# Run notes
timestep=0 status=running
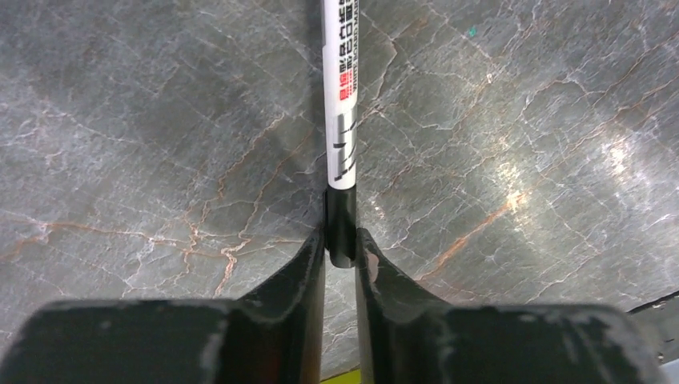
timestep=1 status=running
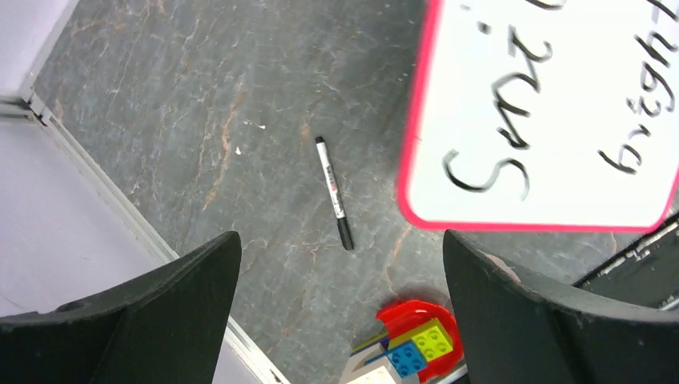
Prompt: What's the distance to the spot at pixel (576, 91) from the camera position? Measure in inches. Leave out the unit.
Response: 9.0

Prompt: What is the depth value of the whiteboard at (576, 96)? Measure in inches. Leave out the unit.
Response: 9.1

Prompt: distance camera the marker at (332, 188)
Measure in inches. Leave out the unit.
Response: 16.3

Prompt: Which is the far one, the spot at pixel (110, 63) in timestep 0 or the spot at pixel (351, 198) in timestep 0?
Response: spot at pixel (351, 198) in timestep 0

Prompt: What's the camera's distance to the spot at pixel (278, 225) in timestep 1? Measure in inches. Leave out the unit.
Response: 17.7

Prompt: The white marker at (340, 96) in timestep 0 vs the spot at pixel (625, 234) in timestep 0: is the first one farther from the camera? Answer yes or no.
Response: no

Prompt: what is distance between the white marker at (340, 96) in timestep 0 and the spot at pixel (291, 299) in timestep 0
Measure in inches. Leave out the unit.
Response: 2.5

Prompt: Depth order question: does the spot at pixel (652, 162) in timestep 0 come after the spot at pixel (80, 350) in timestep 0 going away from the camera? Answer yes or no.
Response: yes

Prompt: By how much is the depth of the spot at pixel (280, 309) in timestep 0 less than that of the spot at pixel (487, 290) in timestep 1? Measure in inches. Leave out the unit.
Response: 1.0

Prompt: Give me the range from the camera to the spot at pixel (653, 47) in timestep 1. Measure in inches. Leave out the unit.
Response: 10.0

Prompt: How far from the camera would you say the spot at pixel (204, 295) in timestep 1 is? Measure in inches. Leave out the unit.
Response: 4.4

